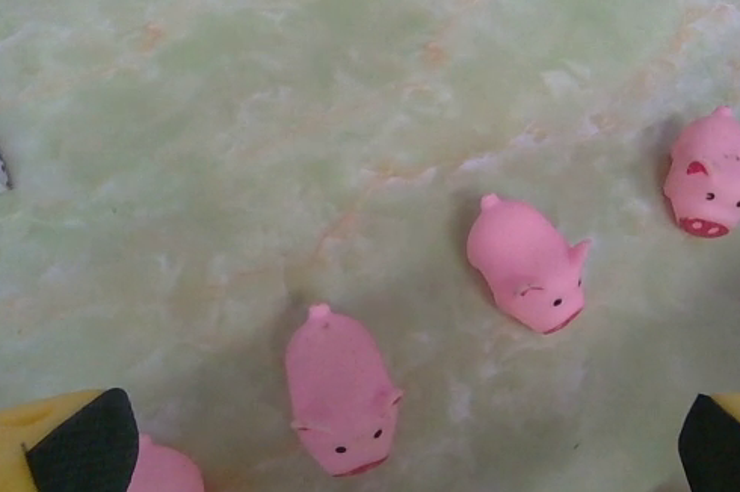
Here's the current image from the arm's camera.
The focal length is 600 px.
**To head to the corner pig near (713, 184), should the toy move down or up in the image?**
up

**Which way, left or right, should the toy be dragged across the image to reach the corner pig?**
right

